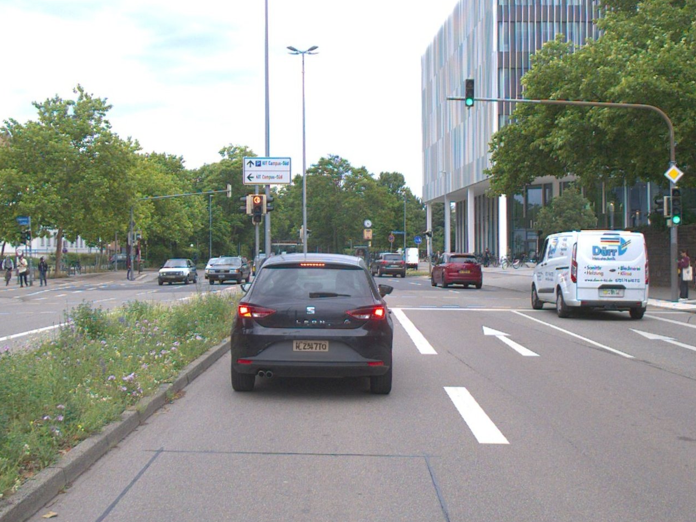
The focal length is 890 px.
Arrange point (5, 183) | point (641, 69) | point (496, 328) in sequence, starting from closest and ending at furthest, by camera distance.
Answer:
point (496, 328)
point (641, 69)
point (5, 183)

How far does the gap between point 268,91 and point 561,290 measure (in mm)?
15096

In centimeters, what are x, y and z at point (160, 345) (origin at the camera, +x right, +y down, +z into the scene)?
(-236, 102, 1112)

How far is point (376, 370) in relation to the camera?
8701 millimetres

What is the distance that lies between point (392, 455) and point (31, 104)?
58.0 m

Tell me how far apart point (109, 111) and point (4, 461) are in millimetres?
60987

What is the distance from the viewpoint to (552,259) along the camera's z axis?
72.7ft

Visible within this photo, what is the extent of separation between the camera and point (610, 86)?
30.4 m

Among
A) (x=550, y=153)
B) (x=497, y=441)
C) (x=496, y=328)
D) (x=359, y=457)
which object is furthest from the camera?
(x=550, y=153)

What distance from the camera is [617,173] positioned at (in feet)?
106

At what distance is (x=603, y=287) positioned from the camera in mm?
19883

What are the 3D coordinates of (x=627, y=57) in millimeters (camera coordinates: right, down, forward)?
(9775, -6765, 31225)

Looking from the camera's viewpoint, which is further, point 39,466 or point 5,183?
point 5,183

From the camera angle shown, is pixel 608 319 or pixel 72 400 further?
pixel 608 319

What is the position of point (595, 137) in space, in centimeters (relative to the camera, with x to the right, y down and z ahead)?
(915, -437, 3305)

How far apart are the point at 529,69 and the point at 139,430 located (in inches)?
1136

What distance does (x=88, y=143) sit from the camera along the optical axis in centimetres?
6161

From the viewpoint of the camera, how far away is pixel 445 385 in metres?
10.2

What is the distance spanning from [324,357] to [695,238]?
28.5 meters

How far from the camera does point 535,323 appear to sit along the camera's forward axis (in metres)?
18.8

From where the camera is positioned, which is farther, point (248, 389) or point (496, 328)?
point (496, 328)

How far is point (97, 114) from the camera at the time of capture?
62.5 meters

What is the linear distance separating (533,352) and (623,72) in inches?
721
